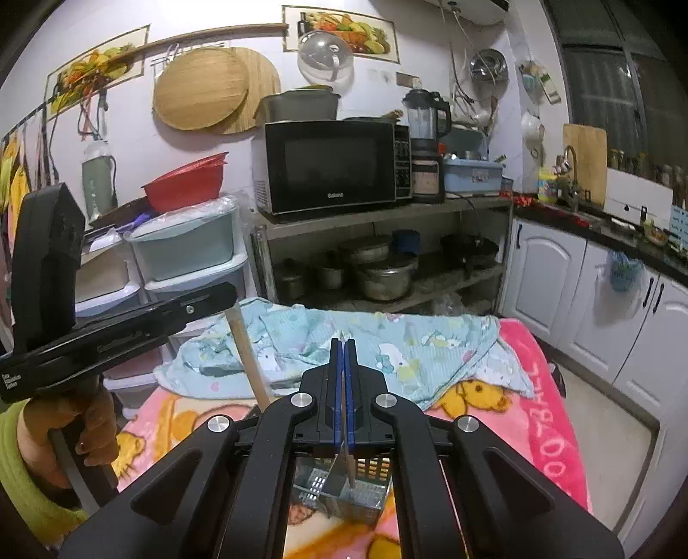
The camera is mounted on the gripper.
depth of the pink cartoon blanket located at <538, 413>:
316 millimetres
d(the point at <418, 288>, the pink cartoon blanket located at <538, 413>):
770 millimetres
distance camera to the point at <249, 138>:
873 millimetres
